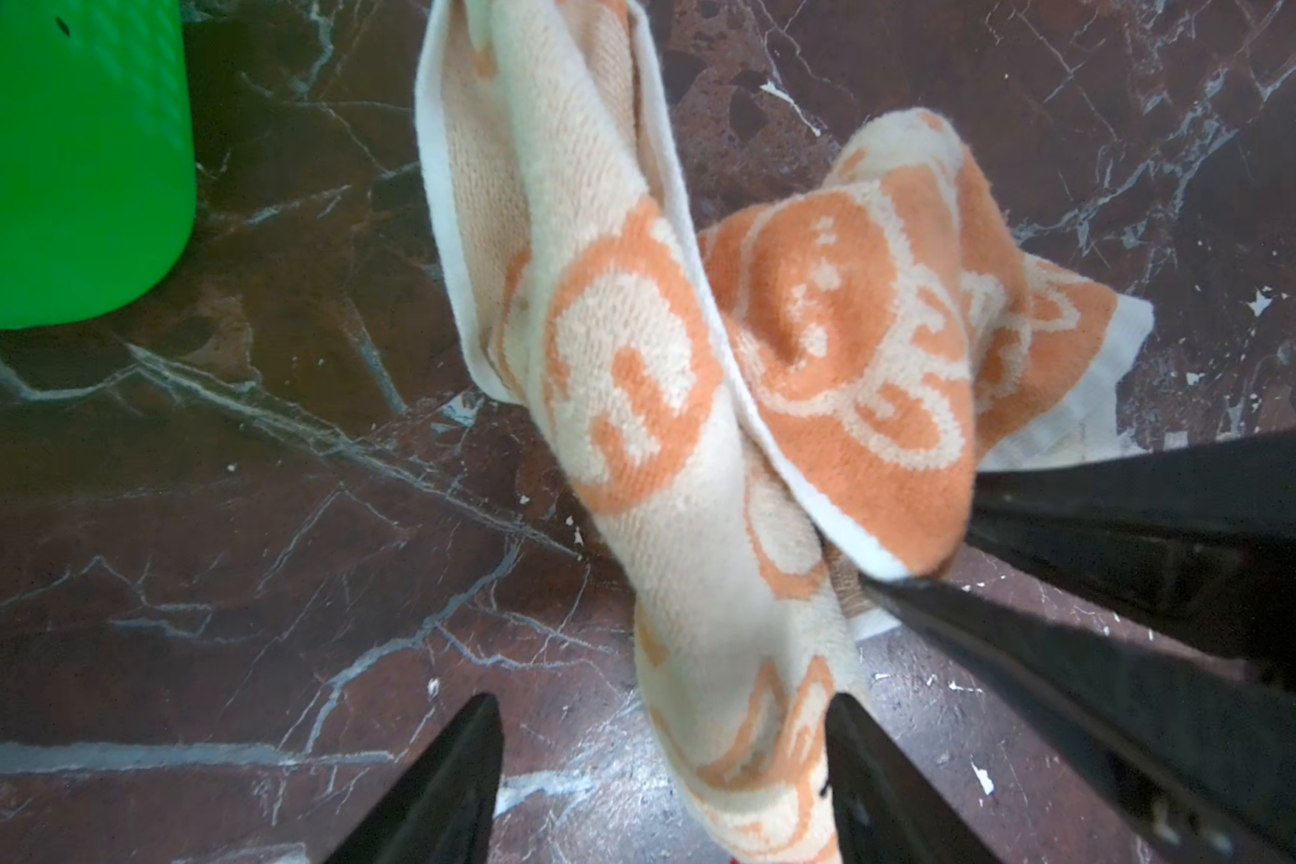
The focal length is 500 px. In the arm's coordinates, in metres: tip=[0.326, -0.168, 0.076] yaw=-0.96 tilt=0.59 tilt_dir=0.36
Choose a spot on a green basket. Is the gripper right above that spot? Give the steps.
Green basket: pixel (73, 94)
Going straight down, the gripper lands at: (624, 633)
Gap right in the picture ≈ -0.114 m
Gap up in the picture ≈ 0.114 m
Picture right, in the arm's axes = (cos(yaw), sin(yaw)) = (cos(-0.96), sin(-0.96)) = (0.574, -0.819)
Picture up, in the arm's axes = (-sin(yaw), cos(yaw)) = (0.819, 0.574)
Move = gap right × picture right + gap up × picture up = -0.114 × (0.574, -0.819) + 0.114 × (0.819, 0.574) = (0.028, 0.159) m
Target = tip + move = (0.326, -0.168) + (0.028, 0.159) = (0.354, -0.009) m
Distance to move = √(0.028² + 0.159²) = 0.161 m
Lined up (within 0.02 m)? 0.161 ≥ 0.02, so no
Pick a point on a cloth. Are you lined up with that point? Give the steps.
Cloth: pixel (777, 382)
Going straight down, the gripper lands at: (624, 633)
Gap right in the picture ≈ 0.024 m
Gap up in the picture ≈ 0.062 m
Picture right, in the arm's axes = (cos(yaw), sin(yaw)) = (cos(-0.96), sin(-0.96)) = (0.574, -0.819)
Picture up, in the arm's axes = (-sin(yaw), cos(yaw)) = (0.819, 0.574)
Move = gap right × picture right + gap up × picture up = 0.024 × (0.574, -0.819) + 0.062 × (0.819, 0.574) = (0.065, 0.016) m
Target = tip + move = (0.326, -0.168) + (0.065, 0.016) = (0.391, -0.152) m
Distance to move = √(0.065² + 0.016²) = 0.067 m
Lined up (within 0.02 m)? 0.067 ≥ 0.02, so no
